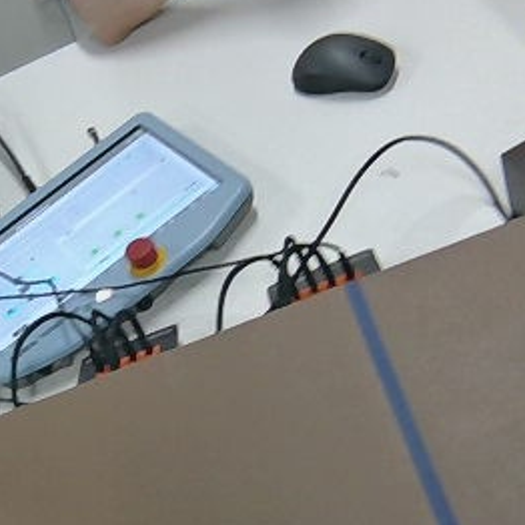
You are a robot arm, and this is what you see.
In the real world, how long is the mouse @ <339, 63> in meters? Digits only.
0.096
